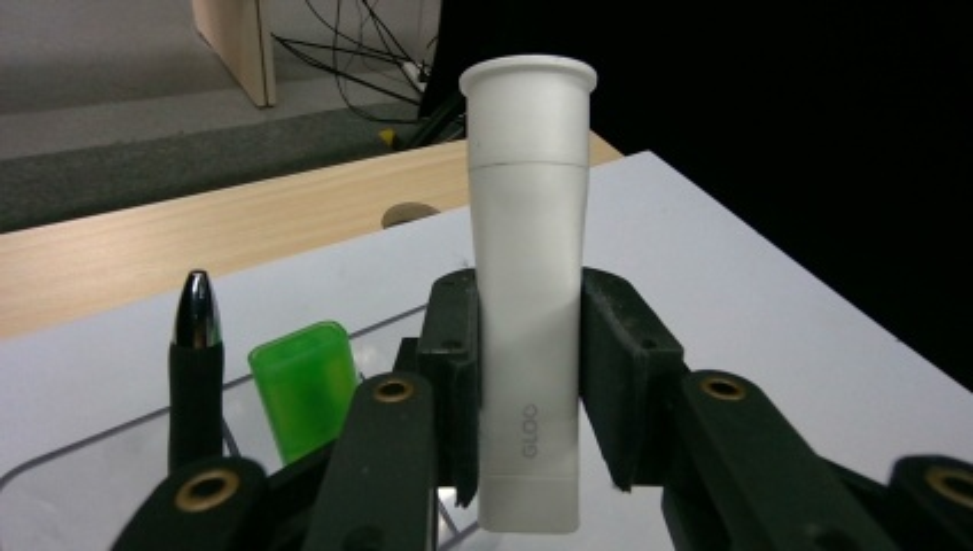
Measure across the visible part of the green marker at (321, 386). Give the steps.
Physical size ≈ 2.4 cm
Edges: (265, 406), (356, 374)
Size in the image = √((356 − 265)² + (406 − 374)²) = 96 px
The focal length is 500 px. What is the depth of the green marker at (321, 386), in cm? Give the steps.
Depth = focal length × physical size ÷ size in the image = 500 × 2.4 ÷ 96 = 12.5 cm
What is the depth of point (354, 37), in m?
2.031
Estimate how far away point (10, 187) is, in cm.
114.6
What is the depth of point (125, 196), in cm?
120.1
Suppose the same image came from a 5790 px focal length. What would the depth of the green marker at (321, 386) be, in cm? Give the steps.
Depth = focal length × physical size ÷ size in the image = 5790 × 2.4 ÷ 96 = 144.8 cm
